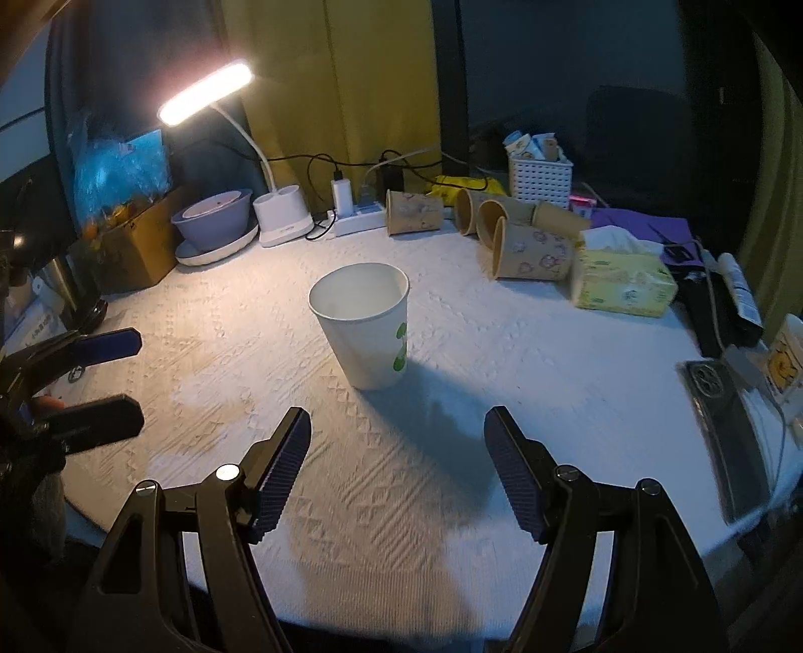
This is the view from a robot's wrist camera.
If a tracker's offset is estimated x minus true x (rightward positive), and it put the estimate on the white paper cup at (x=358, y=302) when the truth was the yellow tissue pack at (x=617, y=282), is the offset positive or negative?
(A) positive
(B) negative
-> B
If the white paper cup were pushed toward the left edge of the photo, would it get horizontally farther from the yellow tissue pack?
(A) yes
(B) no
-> A
